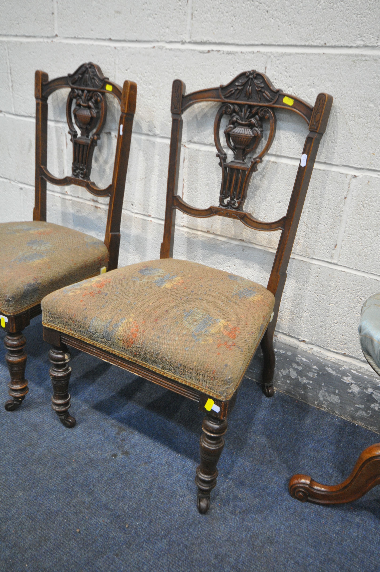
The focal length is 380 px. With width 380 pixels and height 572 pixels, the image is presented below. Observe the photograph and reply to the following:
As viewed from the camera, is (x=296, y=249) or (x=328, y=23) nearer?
(x=328, y=23)

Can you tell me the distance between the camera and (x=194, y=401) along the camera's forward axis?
124 cm

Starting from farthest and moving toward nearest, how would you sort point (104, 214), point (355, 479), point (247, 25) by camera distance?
point (104, 214) → point (247, 25) → point (355, 479)

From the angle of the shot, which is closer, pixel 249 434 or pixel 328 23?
pixel 328 23

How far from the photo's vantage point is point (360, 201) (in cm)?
112

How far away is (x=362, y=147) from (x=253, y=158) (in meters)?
0.31

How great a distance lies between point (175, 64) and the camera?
1.25 meters

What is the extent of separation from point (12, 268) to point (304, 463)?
1.05 meters

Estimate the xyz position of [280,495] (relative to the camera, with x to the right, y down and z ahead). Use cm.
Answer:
(25, 58, 104)

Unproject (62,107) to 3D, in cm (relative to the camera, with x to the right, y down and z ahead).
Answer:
(-53, -74, 155)

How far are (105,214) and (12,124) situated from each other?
2.07ft

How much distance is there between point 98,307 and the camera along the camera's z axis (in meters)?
0.94

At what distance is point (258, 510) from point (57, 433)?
0.63 meters

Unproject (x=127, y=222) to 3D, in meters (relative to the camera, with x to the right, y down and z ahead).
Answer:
(-0.26, -0.26, 1.55)

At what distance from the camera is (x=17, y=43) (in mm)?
1558

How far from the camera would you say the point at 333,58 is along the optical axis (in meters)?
1.03

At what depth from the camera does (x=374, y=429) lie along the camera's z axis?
1.29 m

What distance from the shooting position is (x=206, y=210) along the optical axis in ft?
3.98

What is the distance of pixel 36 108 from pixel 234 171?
84 cm

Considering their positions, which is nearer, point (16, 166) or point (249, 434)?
point (249, 434)

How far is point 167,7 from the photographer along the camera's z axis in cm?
121

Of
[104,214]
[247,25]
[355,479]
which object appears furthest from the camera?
[104,214]

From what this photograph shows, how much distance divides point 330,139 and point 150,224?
718 millimetres
